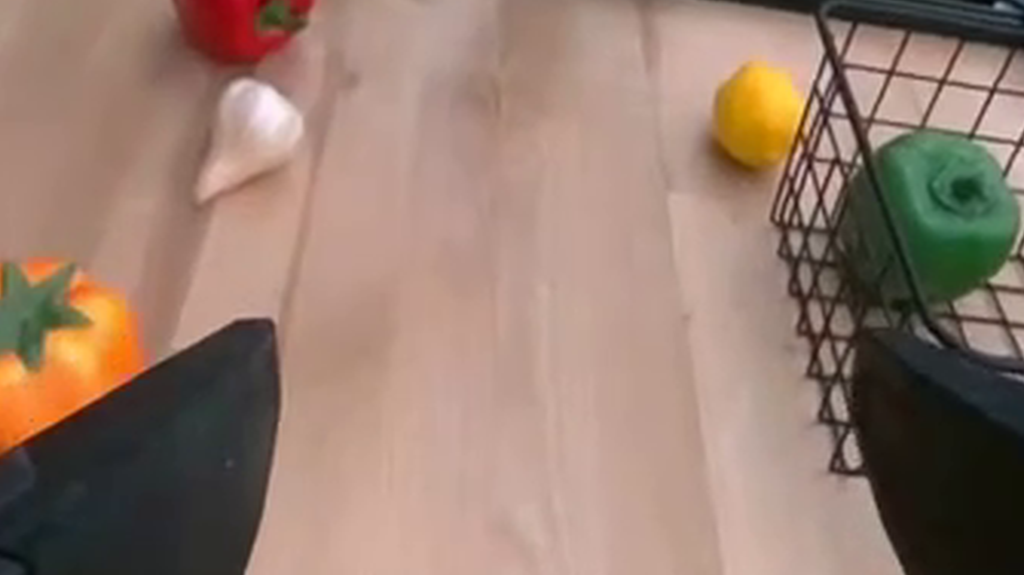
Is the lemon small enough across to fit a 100 mm opening?
Yes

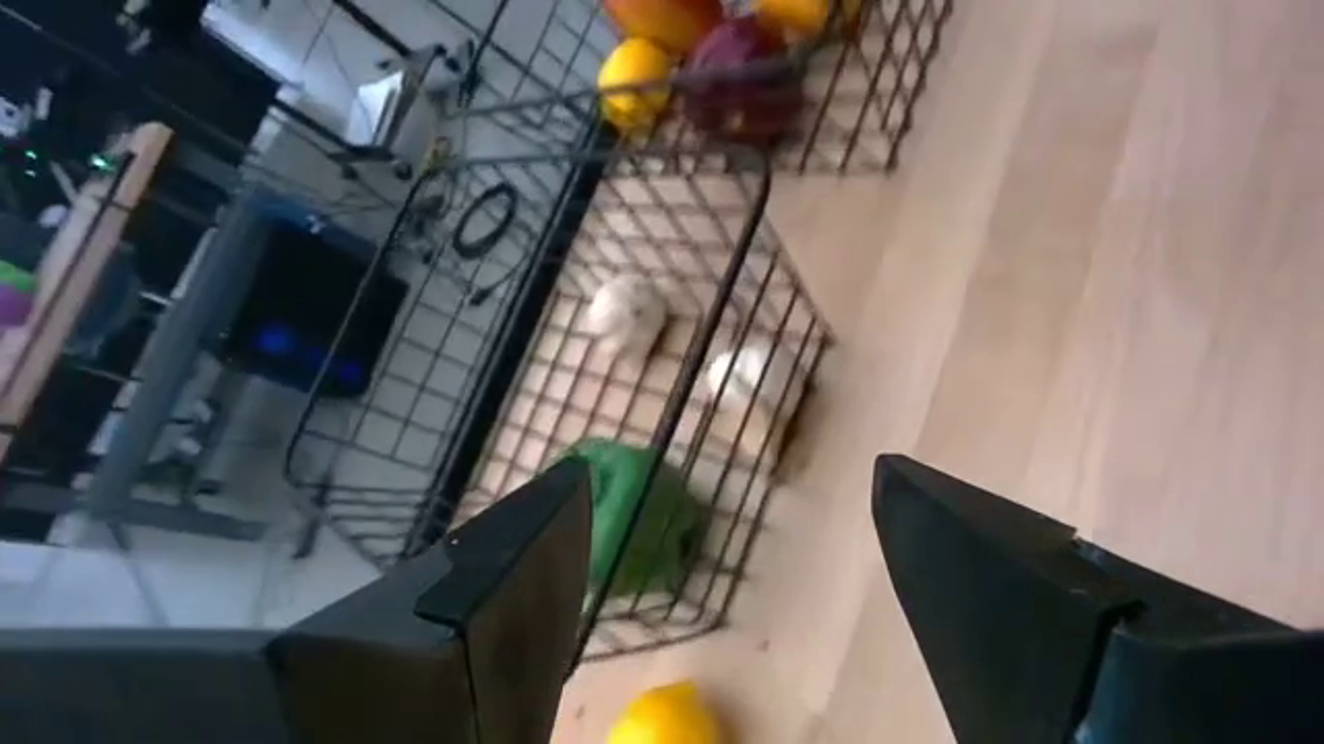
Is the whitish bulb at (627, 308) small enough across to fit a 20 mm opening?
No

